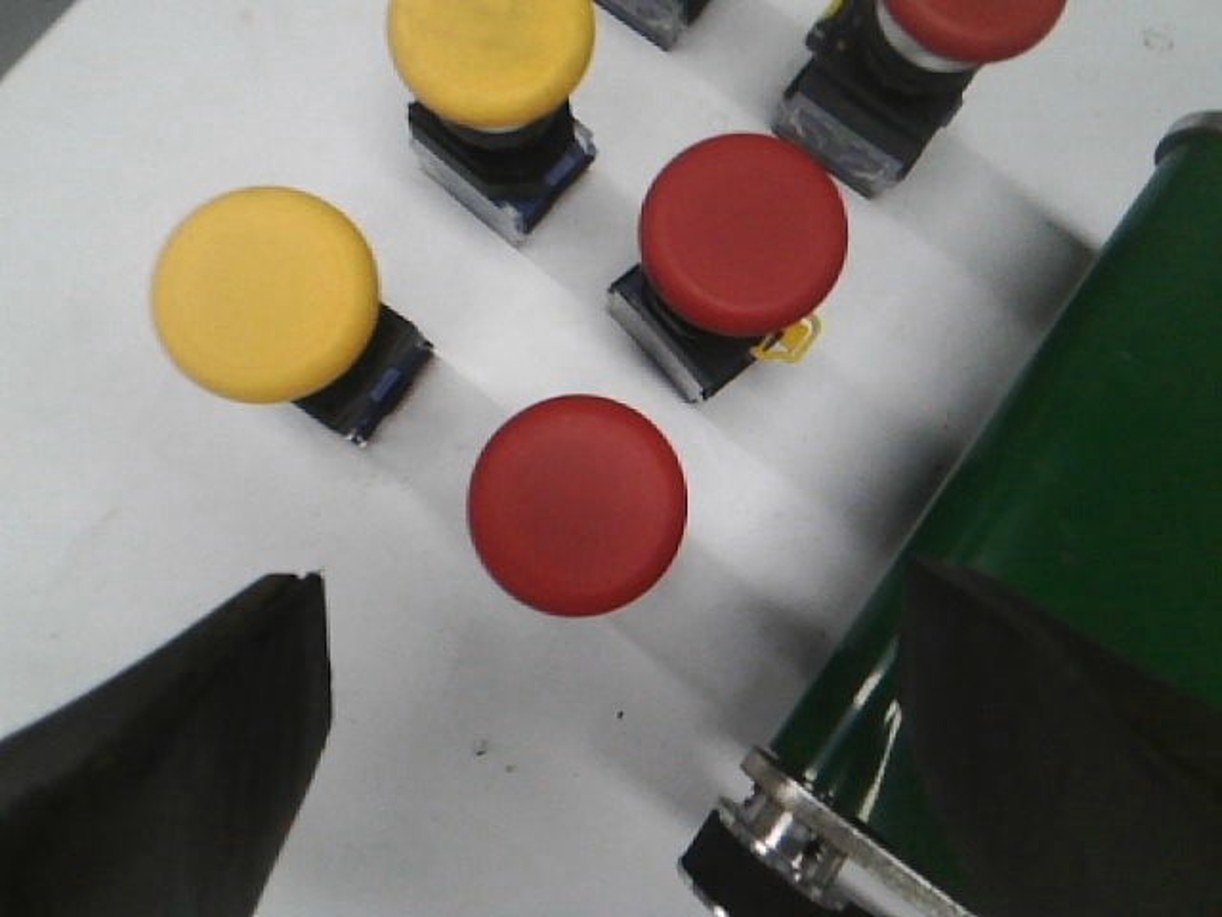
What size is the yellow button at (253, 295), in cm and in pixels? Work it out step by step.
Actual span ≈ 3.7 cm
Endpoints: (153, 295), (379, 295)
Span in the image = 379 - 153 = 226 px
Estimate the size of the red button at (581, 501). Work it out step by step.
Actual span ≈ 3.7 cm
Endpoints: (500, 583), (654, 429)
Span in the image = sqrt((654 - 500)^2 + (583 - 429)^2) = 218 px
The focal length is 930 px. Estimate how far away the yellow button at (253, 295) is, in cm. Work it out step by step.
Depth = focal length * actual span / span in the image = 930 * 3.7 / 226 = 15.2 cm
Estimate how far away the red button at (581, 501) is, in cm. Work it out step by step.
Depth = focal length * actual span / span in the image = 930 * 3.7 / 218 = 15.8 cm
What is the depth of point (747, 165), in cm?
16.9
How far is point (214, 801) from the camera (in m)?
0.082
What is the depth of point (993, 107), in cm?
25.6
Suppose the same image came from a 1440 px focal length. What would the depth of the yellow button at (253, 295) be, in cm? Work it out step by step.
Depth = focal length * actual span / span in the image = 1440 * 3.7 / 226 = 23.6 cm
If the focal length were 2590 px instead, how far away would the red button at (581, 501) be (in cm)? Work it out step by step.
Depth = focal length * actual span / span in the image = 2590 * 3.7 / 218 = 44.0 cm
